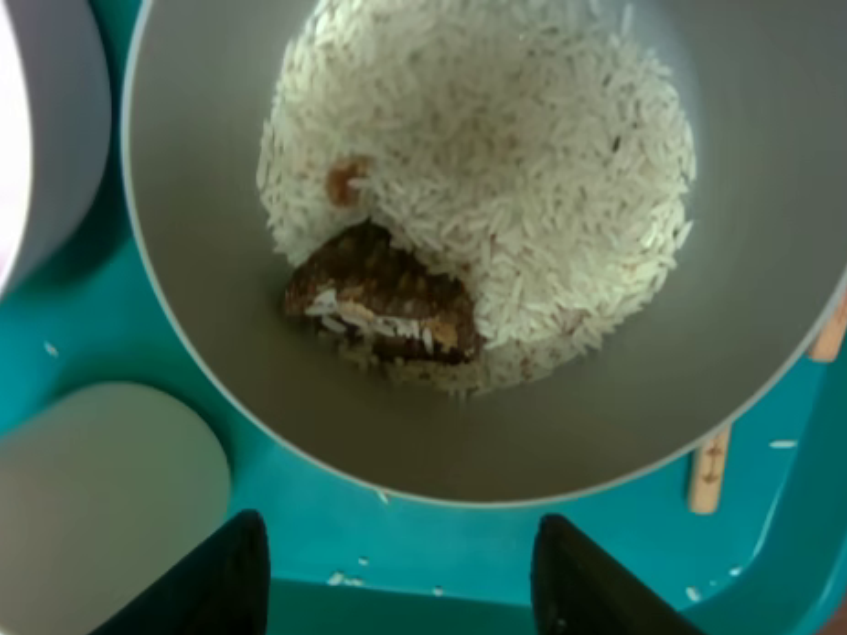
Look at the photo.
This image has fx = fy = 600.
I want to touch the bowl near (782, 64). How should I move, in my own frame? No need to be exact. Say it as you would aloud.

right by sixty-six millimetres, up by seventy millimetres, forward by thirty-nine millimetres

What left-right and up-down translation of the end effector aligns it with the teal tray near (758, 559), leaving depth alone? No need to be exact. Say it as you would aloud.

right by one hundred six millimetres, down by sixty-three millimetres

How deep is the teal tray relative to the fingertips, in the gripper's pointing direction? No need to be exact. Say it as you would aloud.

fifty-eight millimetres

